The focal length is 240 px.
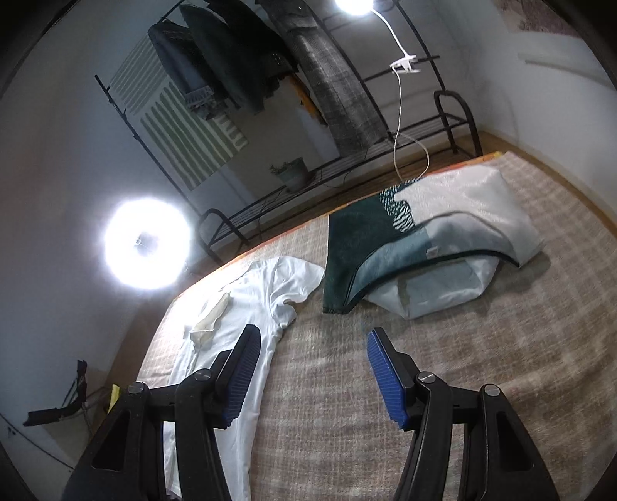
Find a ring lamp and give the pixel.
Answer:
[149, 244]

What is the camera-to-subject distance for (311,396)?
0.783 feet

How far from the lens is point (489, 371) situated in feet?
0.503

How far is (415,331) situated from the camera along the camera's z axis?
0.229 meters

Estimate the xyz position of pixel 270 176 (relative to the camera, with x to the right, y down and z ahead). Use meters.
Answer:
(-0.265, -0.592, 1.456)

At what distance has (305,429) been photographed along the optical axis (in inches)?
8.32

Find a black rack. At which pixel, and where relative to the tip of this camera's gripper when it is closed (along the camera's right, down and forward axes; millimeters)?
(385, 150), offset (325, -549, 785)

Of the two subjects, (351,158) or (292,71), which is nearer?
(292,71)

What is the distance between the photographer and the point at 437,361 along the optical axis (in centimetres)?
19.3

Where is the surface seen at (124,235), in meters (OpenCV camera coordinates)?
(-0.599, -0.103, 0.583)

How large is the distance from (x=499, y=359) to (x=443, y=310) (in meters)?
0.087

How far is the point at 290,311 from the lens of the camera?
362 millimetres

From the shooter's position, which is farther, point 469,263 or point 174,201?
point 174,201

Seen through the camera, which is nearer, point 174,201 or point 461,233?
point 461,233

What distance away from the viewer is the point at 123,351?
180.2 cm

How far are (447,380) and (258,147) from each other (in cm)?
149.8

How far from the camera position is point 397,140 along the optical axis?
35.52 inches

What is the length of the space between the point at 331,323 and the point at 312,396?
0.099 metres

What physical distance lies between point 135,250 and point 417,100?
1.537m
